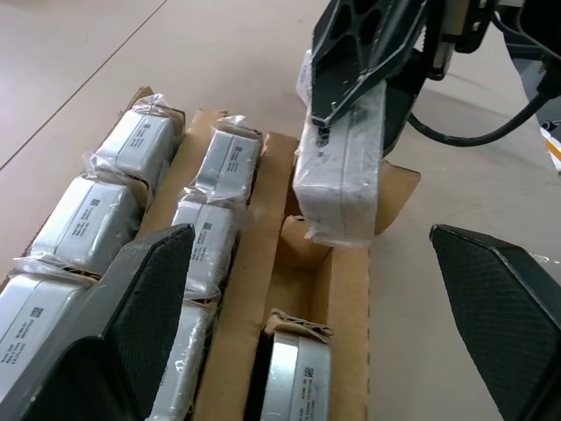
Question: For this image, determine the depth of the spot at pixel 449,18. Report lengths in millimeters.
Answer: 118 millimeters

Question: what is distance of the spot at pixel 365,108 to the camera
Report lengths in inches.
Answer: 3.9 inches

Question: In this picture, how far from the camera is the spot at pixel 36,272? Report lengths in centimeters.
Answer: 12.1 centimeters

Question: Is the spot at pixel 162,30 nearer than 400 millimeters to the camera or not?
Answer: yes

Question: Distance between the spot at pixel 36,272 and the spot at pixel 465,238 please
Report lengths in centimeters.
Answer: 13.8 centimeters

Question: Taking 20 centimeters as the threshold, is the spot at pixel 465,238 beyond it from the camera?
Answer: no

